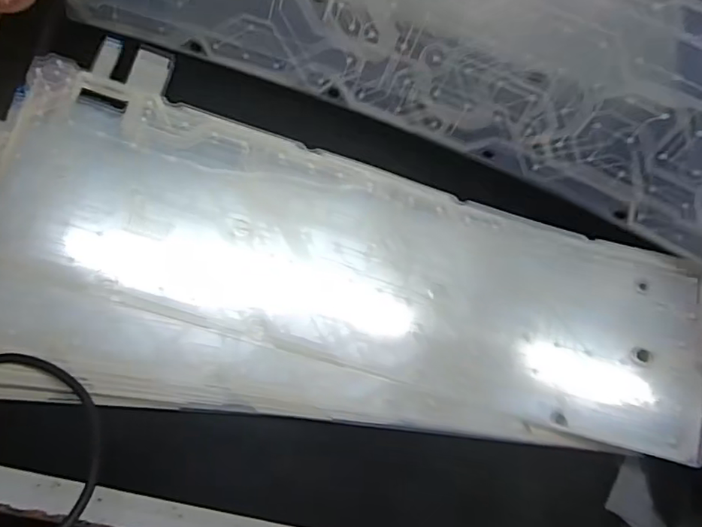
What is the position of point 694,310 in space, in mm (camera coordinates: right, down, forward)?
(206, 29, 366)

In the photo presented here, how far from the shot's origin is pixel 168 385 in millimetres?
297

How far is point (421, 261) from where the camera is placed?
348 millimetres

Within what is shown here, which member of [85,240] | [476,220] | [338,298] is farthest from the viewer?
[476,220]

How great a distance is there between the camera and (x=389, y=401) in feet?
1.08

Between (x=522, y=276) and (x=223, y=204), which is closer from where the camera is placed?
(x=223, y=204)

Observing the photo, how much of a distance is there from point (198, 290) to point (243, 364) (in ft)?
0.16

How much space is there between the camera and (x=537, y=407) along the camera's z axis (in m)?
0.35

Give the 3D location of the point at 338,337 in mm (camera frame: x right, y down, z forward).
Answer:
(-8, 43, 323)

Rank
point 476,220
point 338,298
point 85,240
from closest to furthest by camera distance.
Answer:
point 85,240 → point 338,298 → point 476,220

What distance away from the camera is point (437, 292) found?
35.0cm

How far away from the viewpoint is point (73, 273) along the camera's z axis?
288mm

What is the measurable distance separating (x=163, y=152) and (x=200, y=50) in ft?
0.23

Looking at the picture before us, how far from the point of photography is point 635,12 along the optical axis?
28.3 centimetres

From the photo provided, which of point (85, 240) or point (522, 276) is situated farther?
point (522, 276)

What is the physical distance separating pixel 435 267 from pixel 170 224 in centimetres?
16.4

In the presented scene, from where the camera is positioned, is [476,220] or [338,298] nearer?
[338,298]

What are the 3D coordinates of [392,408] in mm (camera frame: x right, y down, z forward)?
(23, 86, 328)

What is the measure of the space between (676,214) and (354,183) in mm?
184

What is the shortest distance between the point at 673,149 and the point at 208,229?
0.26 m

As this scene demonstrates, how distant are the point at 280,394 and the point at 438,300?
0.11 meters

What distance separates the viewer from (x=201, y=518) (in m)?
0.30

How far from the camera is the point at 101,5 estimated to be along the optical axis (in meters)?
0.31
